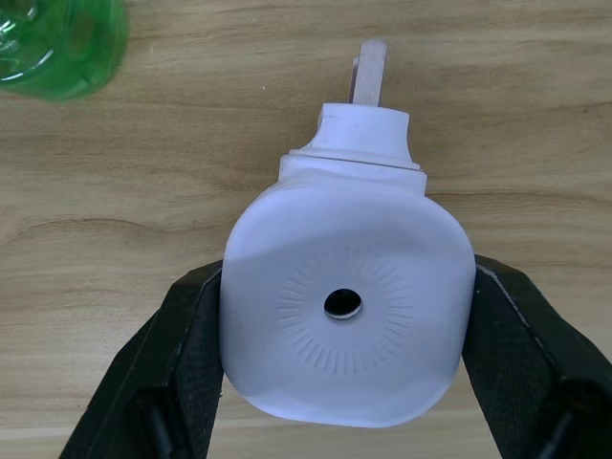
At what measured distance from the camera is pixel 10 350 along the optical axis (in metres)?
0.123

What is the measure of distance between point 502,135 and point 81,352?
0.152 metres

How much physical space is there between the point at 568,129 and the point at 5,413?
0.677ft

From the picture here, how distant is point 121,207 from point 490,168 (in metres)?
0.115

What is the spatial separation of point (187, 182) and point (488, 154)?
92 millimetres

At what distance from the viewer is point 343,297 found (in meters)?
0.086

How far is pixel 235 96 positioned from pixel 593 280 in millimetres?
128

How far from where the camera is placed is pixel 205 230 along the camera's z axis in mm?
117

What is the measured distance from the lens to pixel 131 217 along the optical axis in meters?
0.116

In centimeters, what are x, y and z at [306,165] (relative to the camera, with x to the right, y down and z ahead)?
(0.0, -1.4, 8.4)

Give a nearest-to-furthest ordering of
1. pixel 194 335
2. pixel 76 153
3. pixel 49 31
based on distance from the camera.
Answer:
pixel 194 335 < pixel 49 31 < pixel 76 153

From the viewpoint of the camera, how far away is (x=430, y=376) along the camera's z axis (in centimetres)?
8.3

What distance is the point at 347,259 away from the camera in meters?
0.080

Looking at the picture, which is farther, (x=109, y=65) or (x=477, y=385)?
(x=109, y=65)

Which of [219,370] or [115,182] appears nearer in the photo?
[219,370]

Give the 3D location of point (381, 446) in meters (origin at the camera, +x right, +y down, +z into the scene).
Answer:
(0.025, 0.073, 0.122)

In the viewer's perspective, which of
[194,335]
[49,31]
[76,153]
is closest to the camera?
[194,335]

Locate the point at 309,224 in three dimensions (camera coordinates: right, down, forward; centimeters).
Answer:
(0.1, -0.1, 7.8)

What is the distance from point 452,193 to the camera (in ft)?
0.376

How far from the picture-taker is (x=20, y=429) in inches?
5.02

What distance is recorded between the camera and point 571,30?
108mm

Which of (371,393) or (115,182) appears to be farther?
(115,182)

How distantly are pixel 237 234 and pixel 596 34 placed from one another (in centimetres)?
11.9
